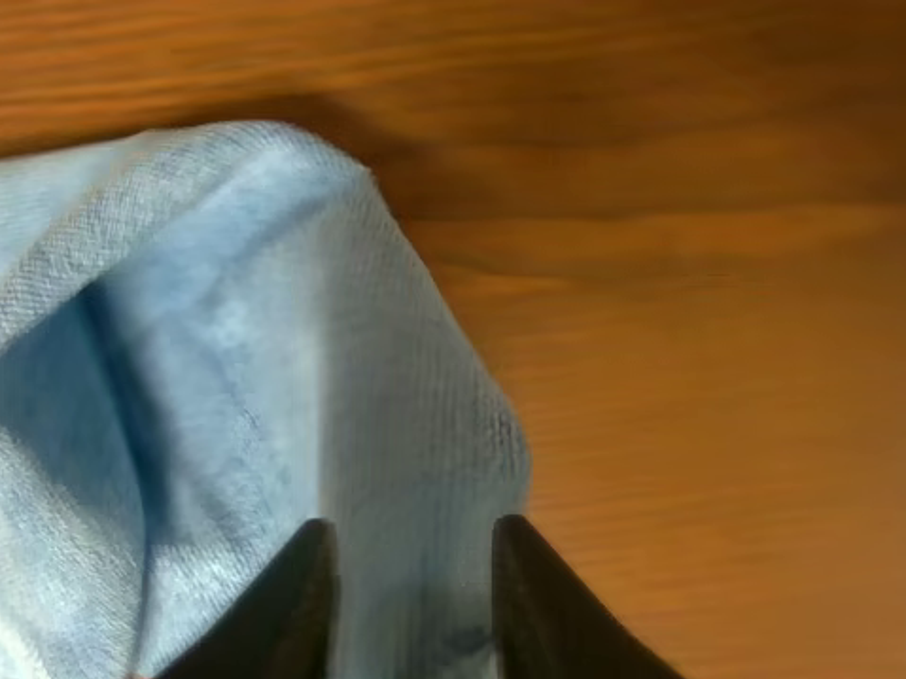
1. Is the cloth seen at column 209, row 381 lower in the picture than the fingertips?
no
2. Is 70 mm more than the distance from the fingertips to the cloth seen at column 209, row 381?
no
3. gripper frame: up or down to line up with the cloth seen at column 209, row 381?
down
